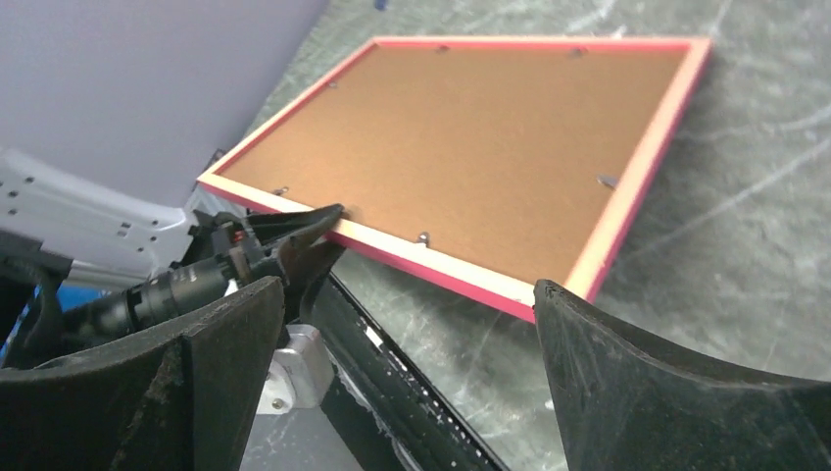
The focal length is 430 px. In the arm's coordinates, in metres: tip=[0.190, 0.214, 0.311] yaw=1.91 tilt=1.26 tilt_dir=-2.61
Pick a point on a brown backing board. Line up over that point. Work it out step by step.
Brown backing board: pixel (460, 141)
Spot straight below the gripper: (584, 346)
Gap right in the picture ≈ -0.070 m
Gap up in the picture ≈ 0.181 m
Picture right, in the arm's axes = (cos(yaw), sin(yaw)) = (cos(1.91), sin(1.91)) = (-0.333, 0.943)
Picture up, in the arm's axes = (-sin(yaw), cos(yaw)) = (-0.943, -0.333)
Move = gap right × picture right + gap up × picture up = -0.070 × (-0.333, 0.943) + 0.181 × (-0.943, -0.333) = (-0.147, -0.126) m
Goal = tip + move = (0.190, 0.214) + (-0.147, -0.126) = (0.043, 0.088) m
Length of the move = √((-0.147)² + (-0.126)²) = 0.194 m
Lined up to begin with (within 0.02 m)? 0.194 ≥ 0.02, so no
